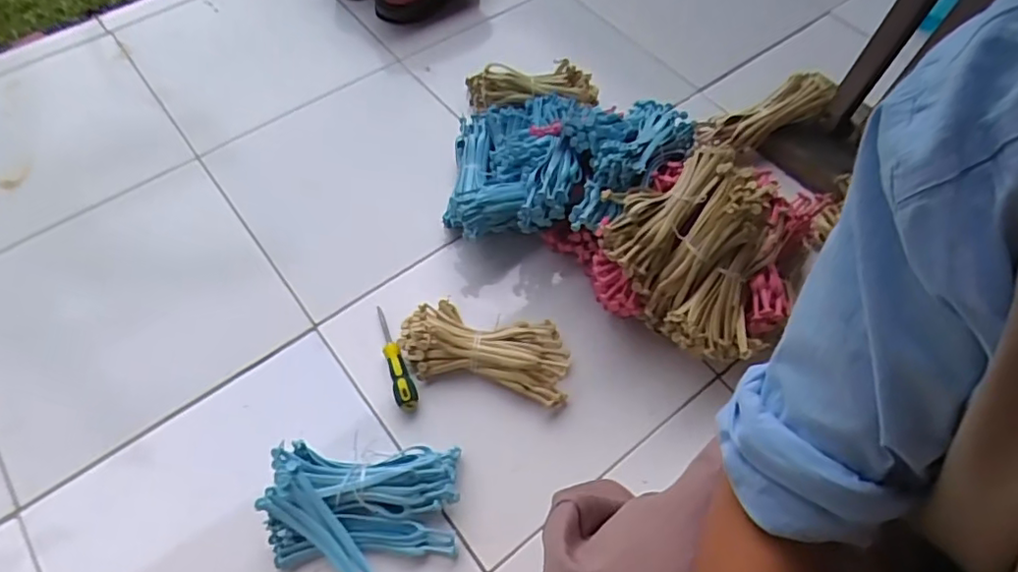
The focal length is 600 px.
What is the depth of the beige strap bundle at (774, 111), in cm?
97.7
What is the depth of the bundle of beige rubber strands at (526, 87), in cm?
104.4
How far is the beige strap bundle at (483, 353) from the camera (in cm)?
80.7
